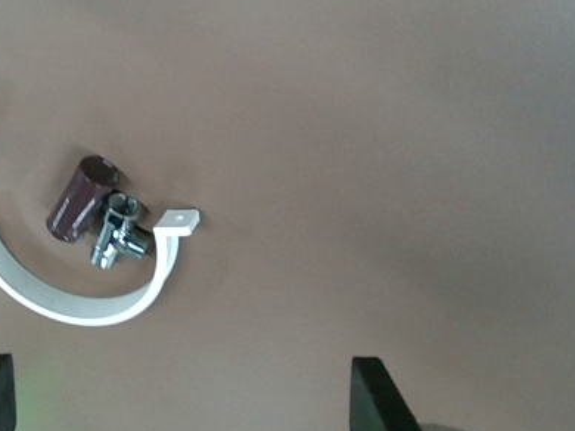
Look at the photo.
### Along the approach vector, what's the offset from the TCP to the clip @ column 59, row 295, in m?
0.292 m

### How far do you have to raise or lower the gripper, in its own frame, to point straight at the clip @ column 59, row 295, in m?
0.064 m down

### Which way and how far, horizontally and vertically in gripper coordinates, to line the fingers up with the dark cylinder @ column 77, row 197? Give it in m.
0.086 m left, then 0.025 m up

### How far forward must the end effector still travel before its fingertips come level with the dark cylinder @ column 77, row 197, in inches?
8.9 in

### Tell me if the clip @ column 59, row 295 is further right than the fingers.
no

